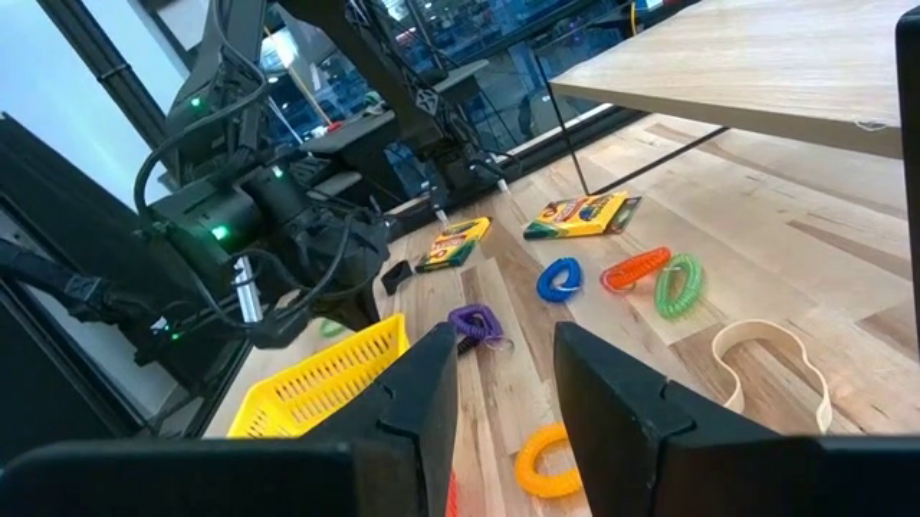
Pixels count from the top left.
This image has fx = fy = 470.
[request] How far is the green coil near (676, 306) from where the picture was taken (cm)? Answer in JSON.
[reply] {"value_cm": 32.7}
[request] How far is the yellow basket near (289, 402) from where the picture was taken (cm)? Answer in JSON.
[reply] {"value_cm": 40.5}
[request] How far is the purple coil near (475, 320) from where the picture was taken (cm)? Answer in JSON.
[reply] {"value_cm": 42.2}
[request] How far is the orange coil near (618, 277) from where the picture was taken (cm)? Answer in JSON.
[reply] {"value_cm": 38.3}
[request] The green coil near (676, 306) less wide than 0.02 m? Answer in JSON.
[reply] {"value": false}
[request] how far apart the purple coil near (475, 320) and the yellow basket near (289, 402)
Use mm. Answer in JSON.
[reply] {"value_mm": 178}
